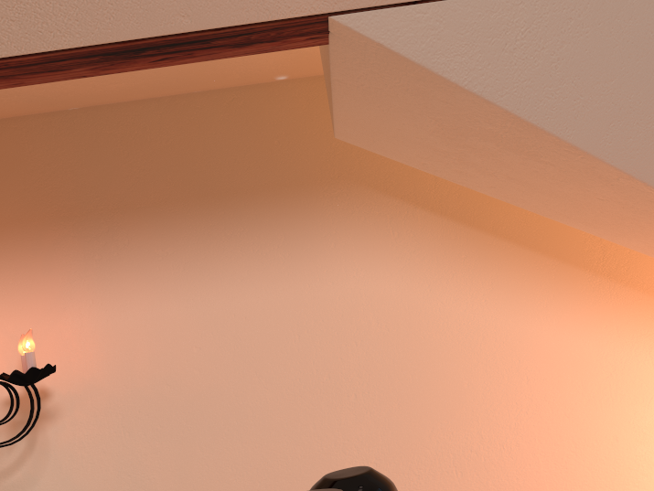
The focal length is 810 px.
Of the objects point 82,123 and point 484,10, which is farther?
point 82,123

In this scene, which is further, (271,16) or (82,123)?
(82,123)

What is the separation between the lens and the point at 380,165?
8.78 feet

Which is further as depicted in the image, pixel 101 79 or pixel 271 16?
pixel 101 79

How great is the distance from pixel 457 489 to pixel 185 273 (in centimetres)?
112

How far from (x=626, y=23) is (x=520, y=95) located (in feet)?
0.67

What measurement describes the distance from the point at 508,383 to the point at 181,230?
117 cm

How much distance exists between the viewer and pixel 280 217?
8.71ft

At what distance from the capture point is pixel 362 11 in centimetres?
135

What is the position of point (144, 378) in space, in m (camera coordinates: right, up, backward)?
(-0.59, -0.43, -2.60)

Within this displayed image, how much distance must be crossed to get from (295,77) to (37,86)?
81 cm

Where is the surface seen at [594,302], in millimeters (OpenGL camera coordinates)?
(857, -182, -2594)

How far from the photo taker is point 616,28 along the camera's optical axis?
139 cm

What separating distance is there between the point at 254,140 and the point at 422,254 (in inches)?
26.3

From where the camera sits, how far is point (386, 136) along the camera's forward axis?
6.29ft

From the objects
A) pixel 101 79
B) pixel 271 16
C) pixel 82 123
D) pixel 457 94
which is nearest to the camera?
pixel 271 16

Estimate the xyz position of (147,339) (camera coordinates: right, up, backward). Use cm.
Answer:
(-58, -31, -261)

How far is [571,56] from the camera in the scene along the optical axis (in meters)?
1.40

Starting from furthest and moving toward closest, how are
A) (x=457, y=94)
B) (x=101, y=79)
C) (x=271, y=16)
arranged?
(x=101, y=79) > (x=457, y=94) > (x=271, y=16)

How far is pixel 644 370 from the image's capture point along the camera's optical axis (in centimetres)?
256

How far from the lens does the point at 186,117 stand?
2719 mm

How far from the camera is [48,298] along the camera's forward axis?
2639 mm

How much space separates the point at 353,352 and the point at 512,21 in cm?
143
